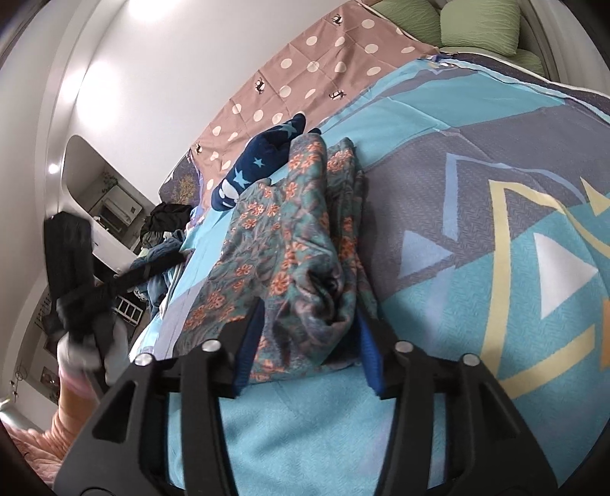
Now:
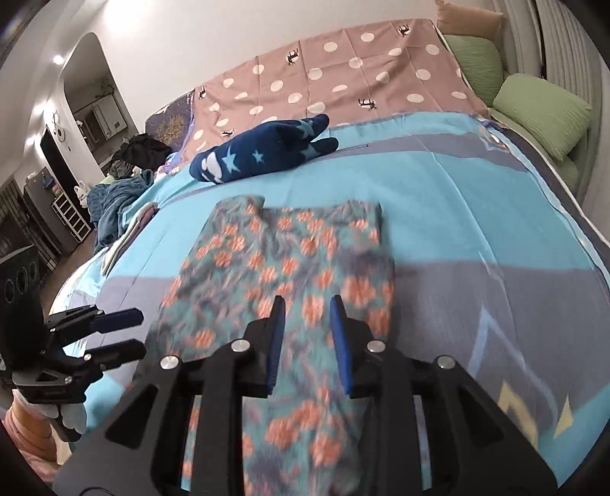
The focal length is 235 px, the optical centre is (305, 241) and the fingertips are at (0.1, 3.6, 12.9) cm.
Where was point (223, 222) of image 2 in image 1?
[245, 205]
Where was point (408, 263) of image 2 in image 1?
[379, 159]
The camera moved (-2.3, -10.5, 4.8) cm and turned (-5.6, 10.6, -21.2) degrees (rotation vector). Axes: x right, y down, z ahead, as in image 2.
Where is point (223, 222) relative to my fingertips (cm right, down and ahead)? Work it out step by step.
Same point in image 1: (245, 205)
Lens distortion: small
Corrected for the turn = (245, 205) rotated by (5.6, -10.6, 21.2) degrees = (218, 149)
Shift in y = 149 - 222 = -73 px
Pixels from centre = 149 - 241 = -92 px
Depth = (focal length * move down - pixels from centre * move ahead) / shift = (235 * (-10.5) - (-92) * 4.8) / (-73) = (-2467.5 - (-441.6)) / (-73) = -2025.9 / (-73) = 27.8 cm
Right of the camera ≈ -10.1 cm
Down from the camera ≈ -2.4 cm
From the fingertips = (right, down, depth) - fingertips = (-10.1, -2.4, 27.8) - (0.1, 3.6, 12.9) = (-10.2, -6.0, 14.9) cm
Between the fingers? no
